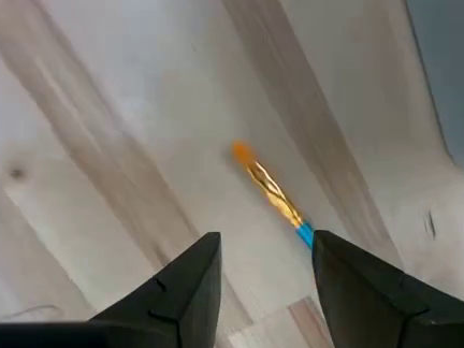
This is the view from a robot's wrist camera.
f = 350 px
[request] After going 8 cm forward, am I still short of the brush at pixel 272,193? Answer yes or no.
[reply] no
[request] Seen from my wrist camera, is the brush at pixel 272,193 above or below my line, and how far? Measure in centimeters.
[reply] up 0.3 cm
